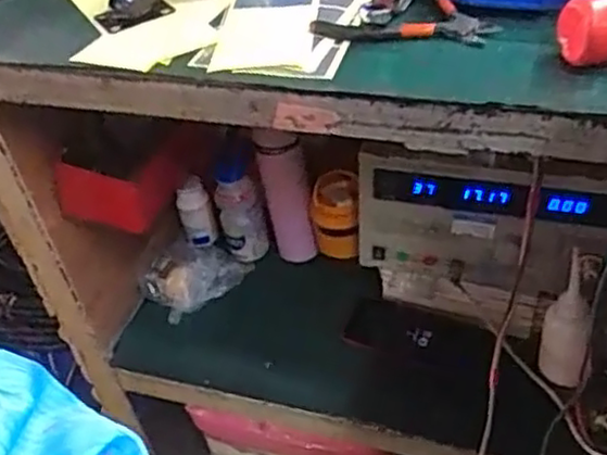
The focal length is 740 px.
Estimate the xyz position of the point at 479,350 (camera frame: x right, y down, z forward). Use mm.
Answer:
(216, 151, 918)

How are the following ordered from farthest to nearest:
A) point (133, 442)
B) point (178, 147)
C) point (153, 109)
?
point (178, 147) > point (153, 109) > point (133, 442)

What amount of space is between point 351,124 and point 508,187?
32.0 centimetres

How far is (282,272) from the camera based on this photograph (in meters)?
1.079

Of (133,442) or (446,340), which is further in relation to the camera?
(446,340)

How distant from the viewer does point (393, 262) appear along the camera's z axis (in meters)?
0.960

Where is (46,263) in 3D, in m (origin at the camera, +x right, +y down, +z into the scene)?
(-0.295, 0.041, 0.839)

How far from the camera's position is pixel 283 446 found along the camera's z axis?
3.476ft

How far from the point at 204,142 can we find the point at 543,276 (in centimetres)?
49.8

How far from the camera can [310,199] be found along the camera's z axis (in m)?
1.037

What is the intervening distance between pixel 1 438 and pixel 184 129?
84.5cm

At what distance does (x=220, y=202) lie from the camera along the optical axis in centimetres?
104.7

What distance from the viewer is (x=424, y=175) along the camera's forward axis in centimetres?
86.2

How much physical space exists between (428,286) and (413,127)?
42.7 centimetres

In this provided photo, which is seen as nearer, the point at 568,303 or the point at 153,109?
the point at 153,109

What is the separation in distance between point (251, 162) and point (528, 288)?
1.359 ft

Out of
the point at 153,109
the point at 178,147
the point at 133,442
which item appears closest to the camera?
the point at 133,442

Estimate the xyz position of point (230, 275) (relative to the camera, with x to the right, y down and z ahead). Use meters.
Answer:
(-0.107, 0.070, 1.084)

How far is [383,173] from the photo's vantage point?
2.883 feet

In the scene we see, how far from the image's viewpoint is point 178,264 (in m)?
1.035

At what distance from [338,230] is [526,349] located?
0.284m

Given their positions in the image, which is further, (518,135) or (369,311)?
(369,311)

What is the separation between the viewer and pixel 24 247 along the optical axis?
823mm
